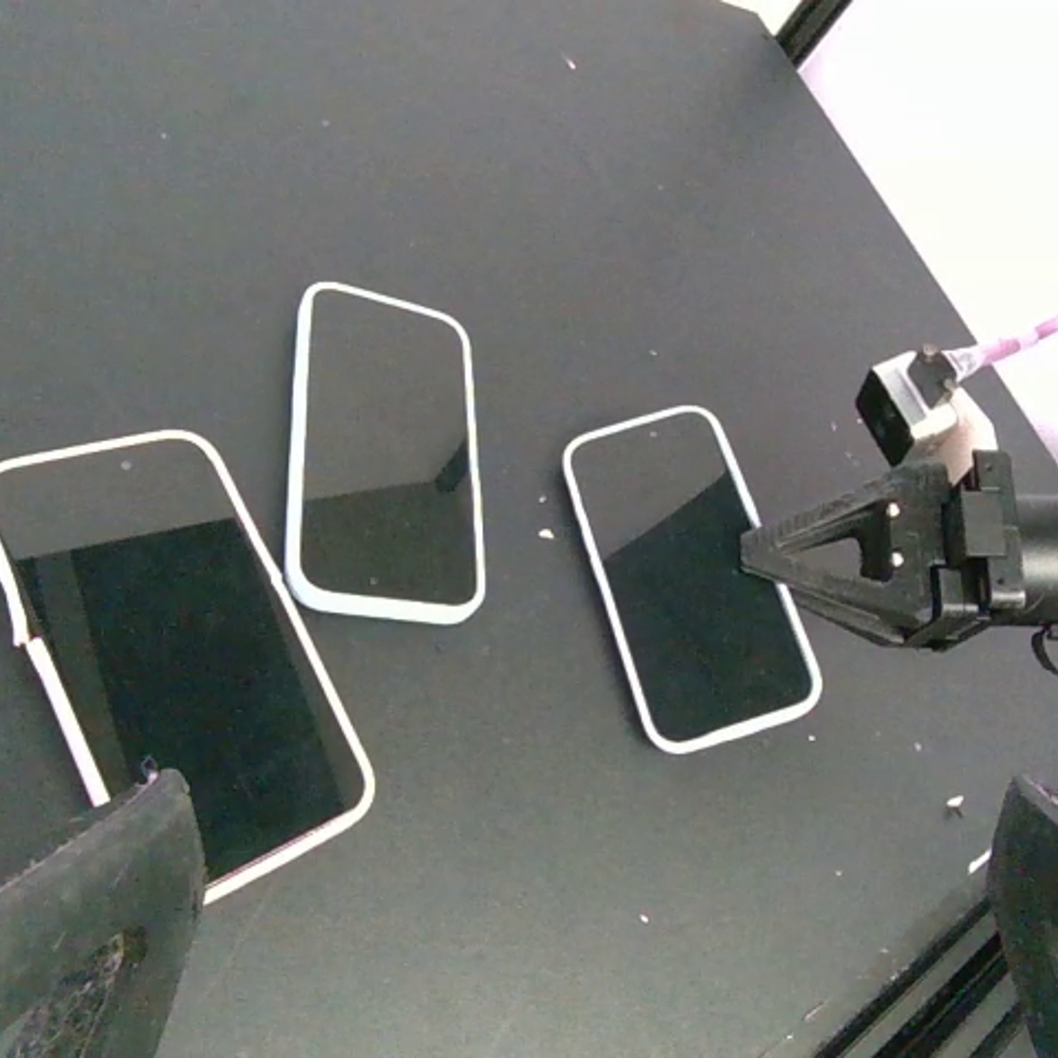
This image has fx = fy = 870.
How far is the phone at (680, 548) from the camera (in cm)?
43.4
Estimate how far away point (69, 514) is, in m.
0.271
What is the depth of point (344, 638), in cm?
31.2
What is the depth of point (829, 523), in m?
0.368
